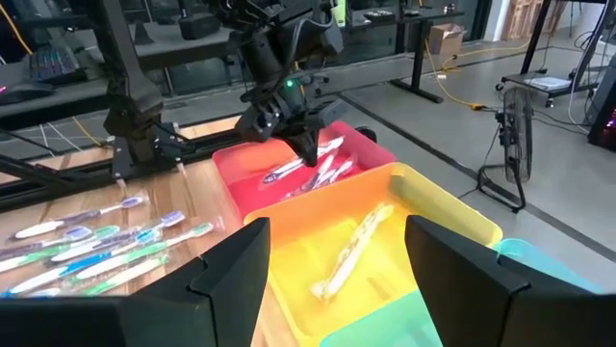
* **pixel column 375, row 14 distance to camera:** 2.5 meters
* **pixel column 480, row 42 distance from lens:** 4.8 meters
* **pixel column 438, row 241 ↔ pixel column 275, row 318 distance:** 0.3 meters
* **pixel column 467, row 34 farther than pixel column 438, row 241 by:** 4.7 meters
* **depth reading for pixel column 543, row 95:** 2.9 meters
